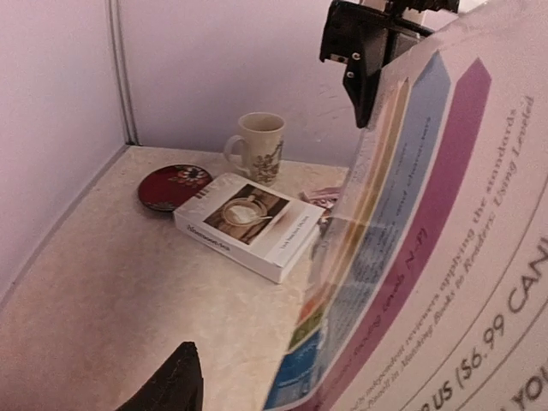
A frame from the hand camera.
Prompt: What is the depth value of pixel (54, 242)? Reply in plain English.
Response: The camera depth at pixel (54, 242) is 47.8 cm.

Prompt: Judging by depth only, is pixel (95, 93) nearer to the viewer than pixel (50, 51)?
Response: nope

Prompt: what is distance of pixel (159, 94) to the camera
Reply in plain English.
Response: From the look of it, pixel (159, 94) is 73.5 cm from the camera.

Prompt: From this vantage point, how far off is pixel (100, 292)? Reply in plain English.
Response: In camera coordinates, pixel (100, 292) has a depth of 41.4 cm.

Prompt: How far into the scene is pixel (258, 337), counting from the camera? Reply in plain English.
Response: Pixel (258, 337) sits 38.8 cm from the camera.

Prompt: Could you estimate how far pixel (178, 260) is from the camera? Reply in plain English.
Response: From where the picture was taken, pixel (178, 260) is about 48.2 cm away.

